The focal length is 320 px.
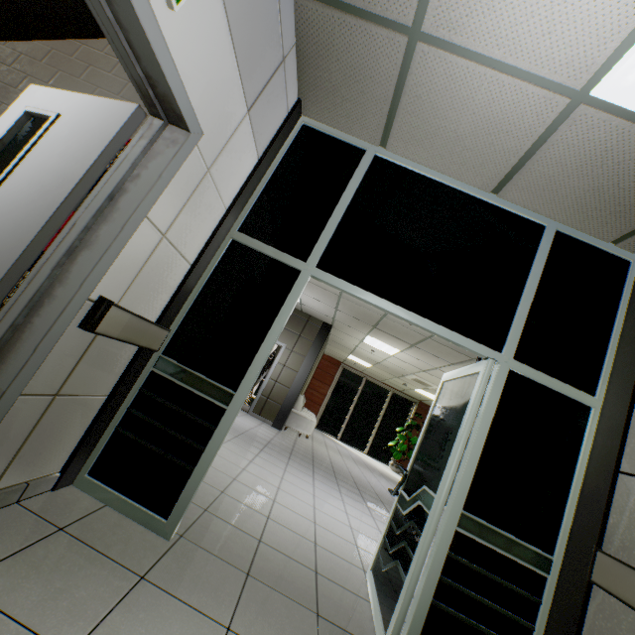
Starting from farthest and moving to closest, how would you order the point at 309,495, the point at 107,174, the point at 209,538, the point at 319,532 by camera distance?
the point at 309,495, the point at 319,532, the point at 209,538, the point at 107,174

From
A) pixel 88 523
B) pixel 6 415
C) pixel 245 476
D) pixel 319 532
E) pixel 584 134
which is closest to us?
pixel 6 415

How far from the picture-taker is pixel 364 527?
415cm

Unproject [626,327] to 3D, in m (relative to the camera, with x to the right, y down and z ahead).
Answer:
(2.27, 0.08, 2.33)

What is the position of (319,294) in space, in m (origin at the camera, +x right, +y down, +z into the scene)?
(0.06, -0.53, 7.21)

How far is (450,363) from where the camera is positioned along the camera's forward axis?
7.45 m

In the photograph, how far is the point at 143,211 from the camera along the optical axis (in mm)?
1596

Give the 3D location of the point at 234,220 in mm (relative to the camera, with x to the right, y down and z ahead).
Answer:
(-655, -765, 2510)

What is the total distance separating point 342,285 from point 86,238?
158 cm

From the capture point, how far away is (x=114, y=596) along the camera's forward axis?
4.70ft

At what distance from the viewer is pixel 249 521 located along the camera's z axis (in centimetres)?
276

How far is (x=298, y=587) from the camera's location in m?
2.17

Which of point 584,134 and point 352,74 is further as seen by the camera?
point 352,74

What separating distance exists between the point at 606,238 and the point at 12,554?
4140mm

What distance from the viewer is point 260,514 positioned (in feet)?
9.83

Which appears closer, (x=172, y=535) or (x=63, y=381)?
(x=63, y=381)

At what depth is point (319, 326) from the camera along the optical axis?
9414 millimetres

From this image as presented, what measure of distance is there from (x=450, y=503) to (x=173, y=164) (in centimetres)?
261

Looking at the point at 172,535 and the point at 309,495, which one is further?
the point at 309,495

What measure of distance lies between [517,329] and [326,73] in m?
2.36

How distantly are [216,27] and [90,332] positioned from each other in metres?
1.64

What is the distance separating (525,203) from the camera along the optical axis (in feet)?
8.41

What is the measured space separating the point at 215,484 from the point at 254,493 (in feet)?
1.60
